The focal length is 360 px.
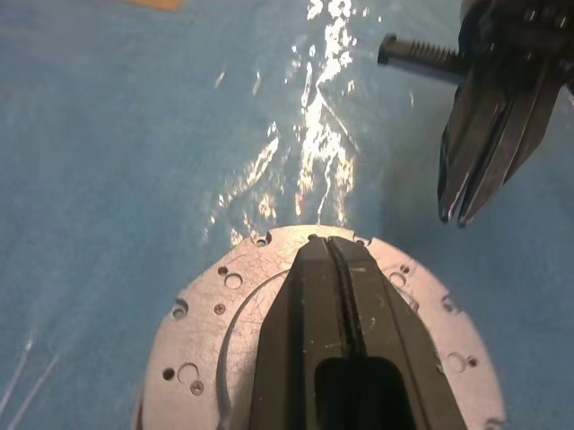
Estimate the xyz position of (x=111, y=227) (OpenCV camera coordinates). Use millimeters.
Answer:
(-82, 5, 161)

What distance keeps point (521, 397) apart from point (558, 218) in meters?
0.12

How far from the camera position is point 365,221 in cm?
18.4

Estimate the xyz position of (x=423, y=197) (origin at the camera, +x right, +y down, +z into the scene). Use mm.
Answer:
(76, -11, 200)

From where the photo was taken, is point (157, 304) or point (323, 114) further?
point (323, 114)

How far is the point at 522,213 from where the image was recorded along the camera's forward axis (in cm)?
20.2

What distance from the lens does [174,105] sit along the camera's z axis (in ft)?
0.72

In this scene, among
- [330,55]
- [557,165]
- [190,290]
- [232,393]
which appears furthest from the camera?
[330,55]

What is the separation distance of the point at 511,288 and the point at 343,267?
0.444 feet

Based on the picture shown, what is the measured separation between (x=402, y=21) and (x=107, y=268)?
340mm

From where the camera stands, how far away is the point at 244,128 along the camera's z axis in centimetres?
21.7

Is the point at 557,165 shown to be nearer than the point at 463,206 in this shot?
No

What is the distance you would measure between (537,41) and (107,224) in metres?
0.19

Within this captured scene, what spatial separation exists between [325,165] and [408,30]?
20.8 centimetres

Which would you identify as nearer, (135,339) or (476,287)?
(135,339)

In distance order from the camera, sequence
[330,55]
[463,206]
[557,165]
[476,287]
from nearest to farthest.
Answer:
[463,206], [476,287], [557,165], [330,55]

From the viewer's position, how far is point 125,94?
0.711ft

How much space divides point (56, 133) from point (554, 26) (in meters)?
0.23

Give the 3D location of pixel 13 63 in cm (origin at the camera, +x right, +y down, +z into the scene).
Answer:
(-17.5, -9.8, 21.8)

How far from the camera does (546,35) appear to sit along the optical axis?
0.416ft

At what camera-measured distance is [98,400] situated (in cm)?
12.0

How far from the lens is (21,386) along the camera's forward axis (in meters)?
0.12

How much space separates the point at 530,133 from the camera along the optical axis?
129 mm
